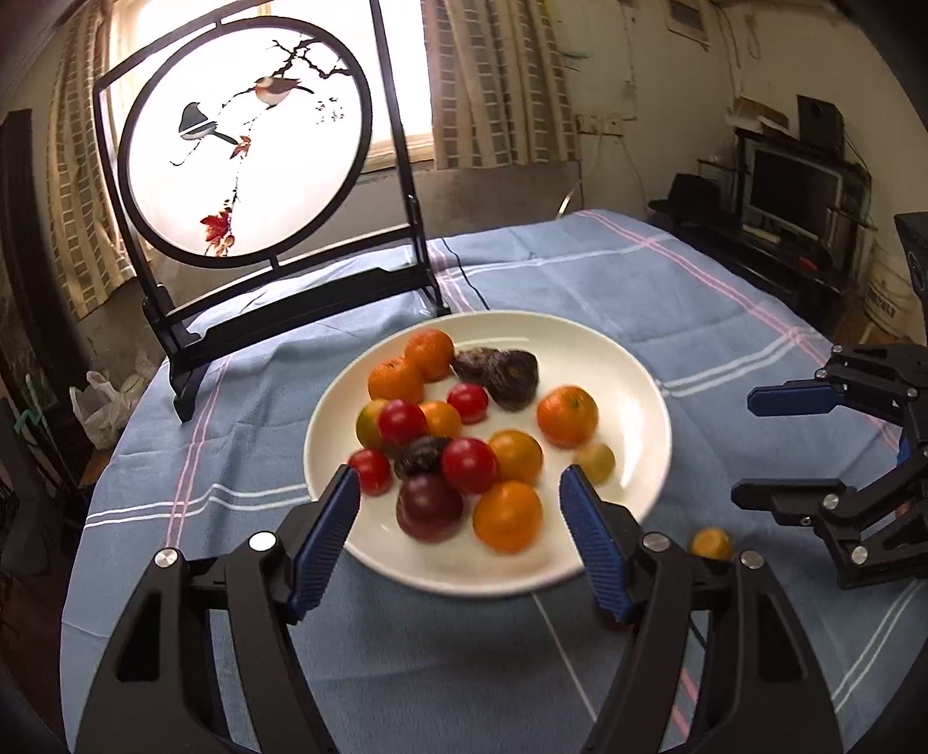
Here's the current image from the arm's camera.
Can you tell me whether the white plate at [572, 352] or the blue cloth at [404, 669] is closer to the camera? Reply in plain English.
The blue cloth is the nearer one.
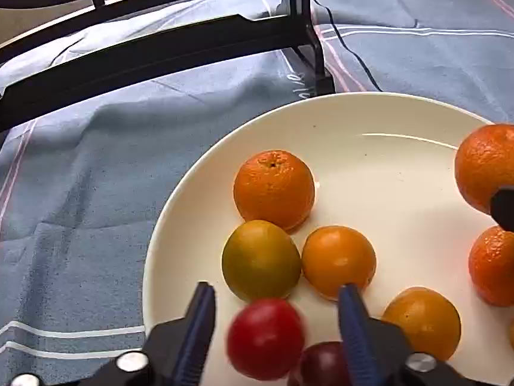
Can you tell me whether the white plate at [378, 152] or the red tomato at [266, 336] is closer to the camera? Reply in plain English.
The red tomato is the nearer one.
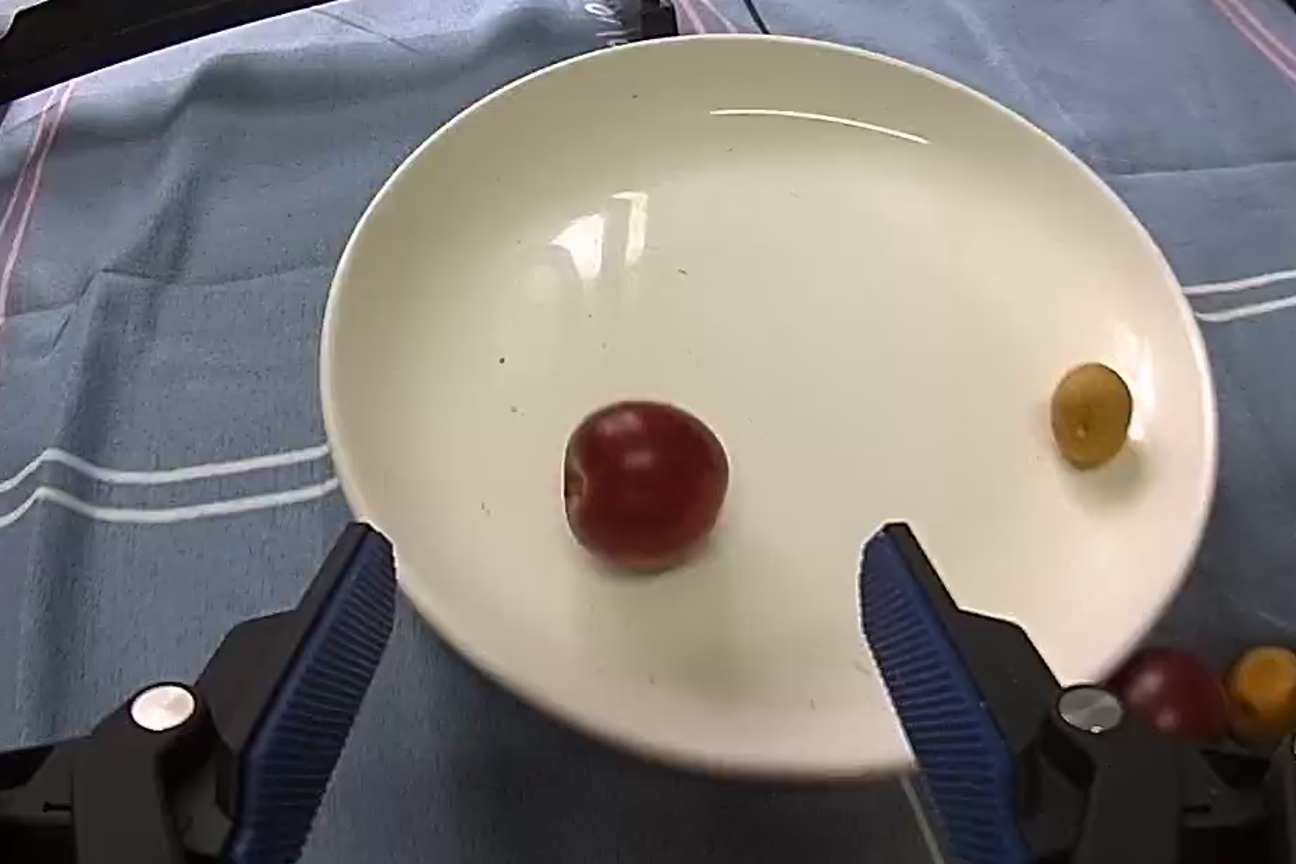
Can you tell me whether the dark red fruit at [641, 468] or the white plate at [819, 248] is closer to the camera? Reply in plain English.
The dark red fruit is the nearer one.
